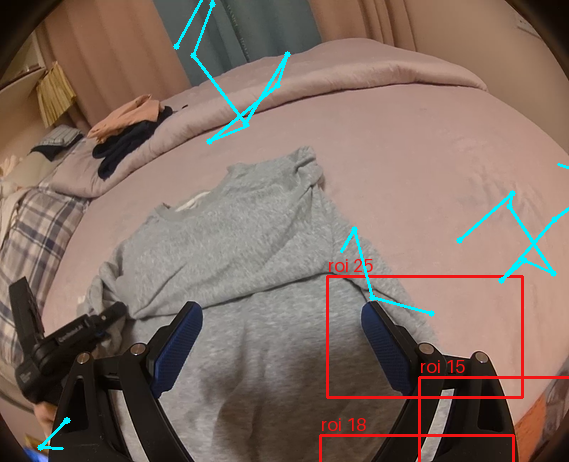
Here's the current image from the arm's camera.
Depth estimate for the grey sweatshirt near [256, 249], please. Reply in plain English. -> The distance between the lens and the grey sweatshirt near [256, 249] is 21.6 centimeters.
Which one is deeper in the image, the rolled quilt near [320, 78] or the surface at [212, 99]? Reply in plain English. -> Comparing how far the surface at [212, 99] and the rolled quilt near [320, 78] are from the camera, the farther is the surface at [212, 99].
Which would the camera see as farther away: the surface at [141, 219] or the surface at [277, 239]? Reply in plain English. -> Comparing the surface at [277, 239] and the surface at [141, 219], the more distant object is the surface at [141, 219].
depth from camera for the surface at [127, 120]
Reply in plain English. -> From where the picture was taken, the surface at [127, 120] is about 47.7 centimeters away.
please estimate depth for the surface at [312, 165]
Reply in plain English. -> The distance from the camera to the surface at [312, 165] is 25.3 centimeters.
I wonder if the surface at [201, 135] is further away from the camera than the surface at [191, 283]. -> Yes.
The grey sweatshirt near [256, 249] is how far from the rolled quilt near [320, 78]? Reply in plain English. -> Straight-line distance, the rolled quilt near [320, 78] to the grey sweatshirt near [256, 249]: 50.7 centimeters.
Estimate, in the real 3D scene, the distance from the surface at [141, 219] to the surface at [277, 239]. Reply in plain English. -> distance from the surface at [141, 219] to the surface at [277, 239] is roughly 31.2 centimeters
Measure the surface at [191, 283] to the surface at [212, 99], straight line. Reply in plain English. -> A straight line from the surface at [191, 283] to the surface at [212, 99] would be 56.8 centimeters long.
